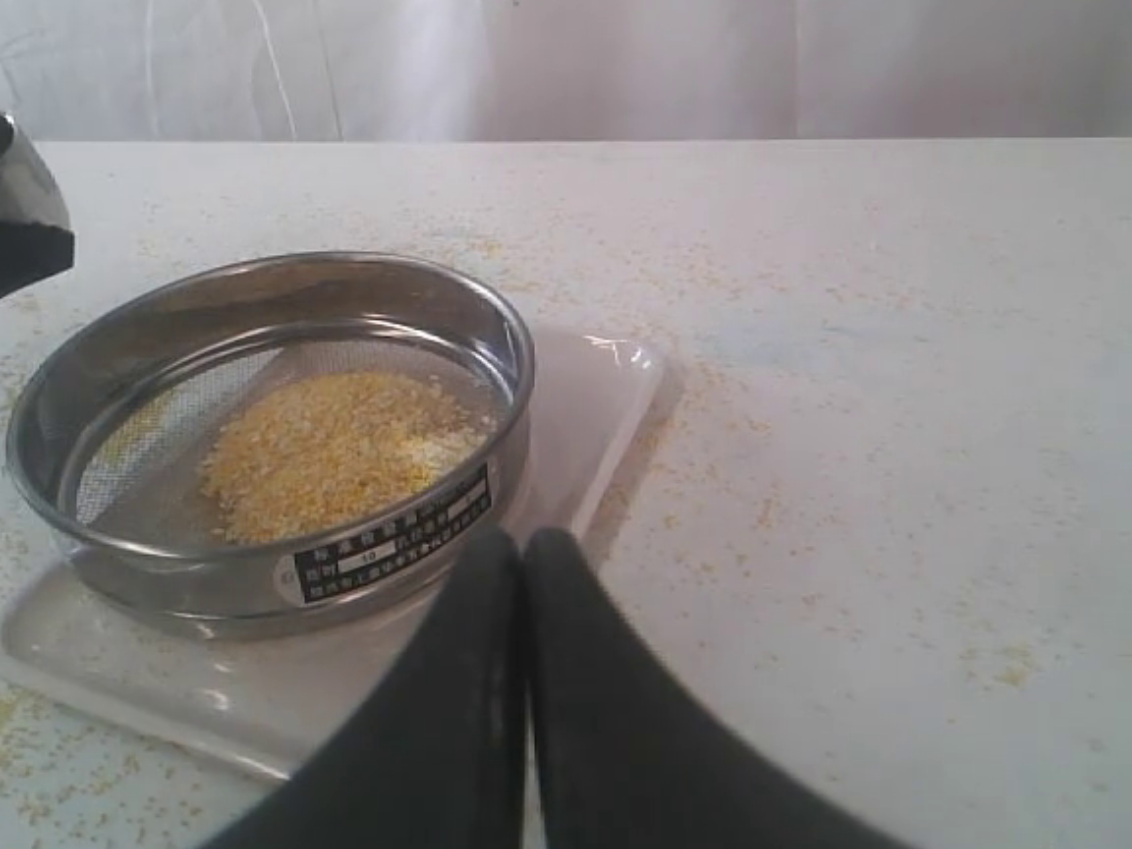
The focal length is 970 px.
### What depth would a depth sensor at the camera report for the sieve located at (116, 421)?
about 434 mm

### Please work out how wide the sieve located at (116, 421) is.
about 182 mm

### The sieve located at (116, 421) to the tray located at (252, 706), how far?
about 168 mm

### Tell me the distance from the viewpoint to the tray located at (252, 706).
about 320 mm

